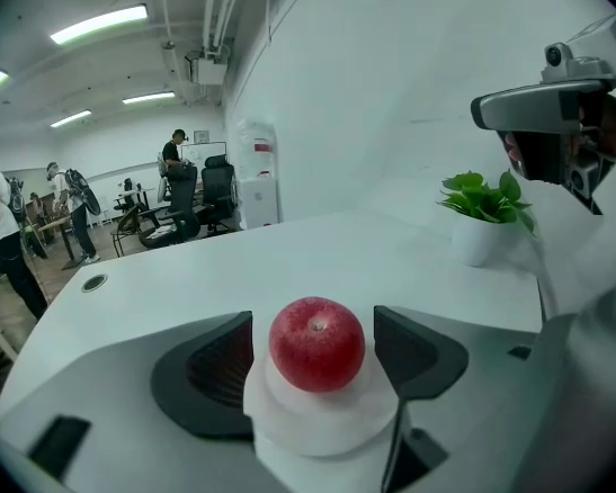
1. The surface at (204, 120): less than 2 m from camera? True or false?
false
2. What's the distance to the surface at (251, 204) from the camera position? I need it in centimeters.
127.3 cm
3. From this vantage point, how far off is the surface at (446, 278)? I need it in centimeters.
24.1 cm
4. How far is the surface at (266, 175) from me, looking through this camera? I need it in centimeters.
130.0 cm
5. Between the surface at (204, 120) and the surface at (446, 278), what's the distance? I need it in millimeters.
6013 mm
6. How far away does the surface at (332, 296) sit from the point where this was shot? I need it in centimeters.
23.9 cm
